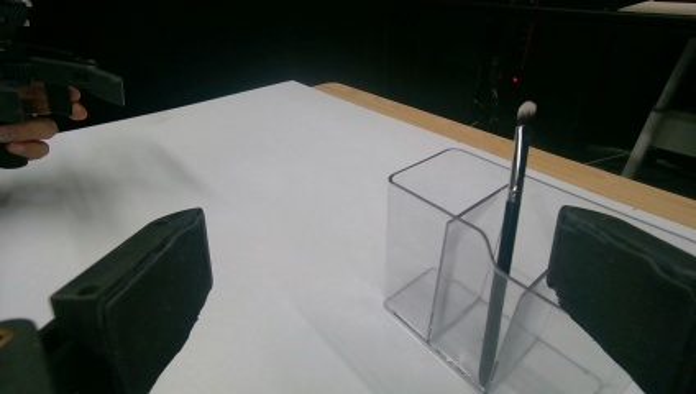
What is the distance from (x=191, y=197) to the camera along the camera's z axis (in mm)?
370

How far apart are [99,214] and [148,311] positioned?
35.0 cm

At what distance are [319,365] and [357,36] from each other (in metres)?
1.475

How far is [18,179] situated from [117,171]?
0.334 feet

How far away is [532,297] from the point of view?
145 millimetres

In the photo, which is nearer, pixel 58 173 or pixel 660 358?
pixel 660 358

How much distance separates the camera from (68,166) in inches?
16.78

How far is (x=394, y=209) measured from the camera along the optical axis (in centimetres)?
20.2

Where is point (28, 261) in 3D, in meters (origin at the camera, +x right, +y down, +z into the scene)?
(-0.262, 0.054, 0.291)

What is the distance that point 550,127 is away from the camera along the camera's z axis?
175.6 centimetres

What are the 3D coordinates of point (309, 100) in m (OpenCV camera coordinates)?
(-0.066, -0.165, 0.616)

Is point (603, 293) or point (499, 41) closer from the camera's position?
point (603, 293)

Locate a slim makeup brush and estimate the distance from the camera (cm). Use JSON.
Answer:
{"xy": [506, 238], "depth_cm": 19.0}

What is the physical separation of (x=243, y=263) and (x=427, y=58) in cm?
149.3

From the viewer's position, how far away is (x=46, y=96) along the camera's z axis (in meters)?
0.346

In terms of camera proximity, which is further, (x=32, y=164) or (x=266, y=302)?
(x=32, y=164)

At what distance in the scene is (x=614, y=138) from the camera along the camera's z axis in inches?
69.10

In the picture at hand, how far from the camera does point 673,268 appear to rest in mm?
60
